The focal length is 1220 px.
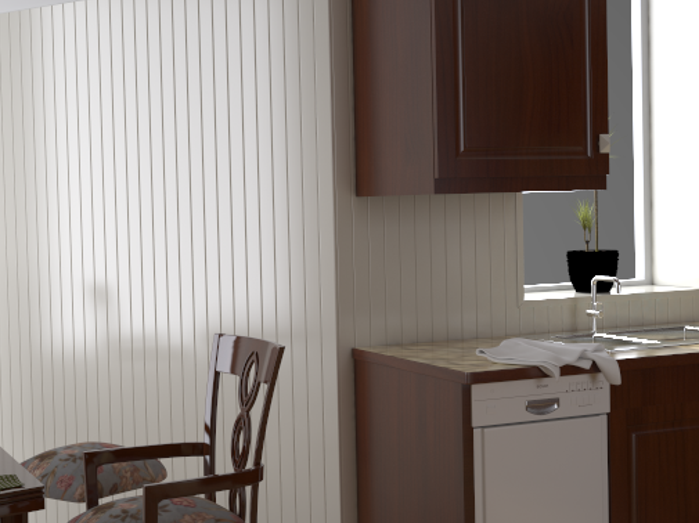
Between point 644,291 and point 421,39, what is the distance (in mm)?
1377

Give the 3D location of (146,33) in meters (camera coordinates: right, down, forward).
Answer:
(-0.66, -0.74, 3.90)

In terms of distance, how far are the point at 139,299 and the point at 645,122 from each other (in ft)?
6.15

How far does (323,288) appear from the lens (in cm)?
361

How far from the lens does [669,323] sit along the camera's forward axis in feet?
13.6

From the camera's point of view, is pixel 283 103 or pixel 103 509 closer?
pixel 103 509

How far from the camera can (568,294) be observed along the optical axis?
4.10 m

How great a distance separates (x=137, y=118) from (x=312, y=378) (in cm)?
104

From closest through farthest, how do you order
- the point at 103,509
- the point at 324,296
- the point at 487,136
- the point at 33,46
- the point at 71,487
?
1. the point at 103,509
2. the point at 71,487
3. the point at 487,136
4. the point at 324,296
5. the point at 33,46

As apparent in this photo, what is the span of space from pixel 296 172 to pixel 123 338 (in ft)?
2.87

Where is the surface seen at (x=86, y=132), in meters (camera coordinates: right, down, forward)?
(-0.88, -0.44, 4.05)

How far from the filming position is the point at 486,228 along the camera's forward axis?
382 centimetres

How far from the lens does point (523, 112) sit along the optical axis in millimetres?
3320

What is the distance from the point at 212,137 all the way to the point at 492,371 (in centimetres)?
122

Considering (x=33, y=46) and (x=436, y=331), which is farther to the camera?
(x=33, y=46)

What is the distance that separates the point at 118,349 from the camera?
403 centimetres

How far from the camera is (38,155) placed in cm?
417

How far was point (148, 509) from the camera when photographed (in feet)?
7.99

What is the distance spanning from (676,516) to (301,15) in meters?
1.75

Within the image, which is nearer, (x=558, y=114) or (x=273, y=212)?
(x=558, y=114)

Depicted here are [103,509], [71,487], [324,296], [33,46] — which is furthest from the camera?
[33,46]

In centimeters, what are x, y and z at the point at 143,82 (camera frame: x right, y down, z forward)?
(-67, -58, 391)

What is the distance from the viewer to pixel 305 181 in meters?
3.62
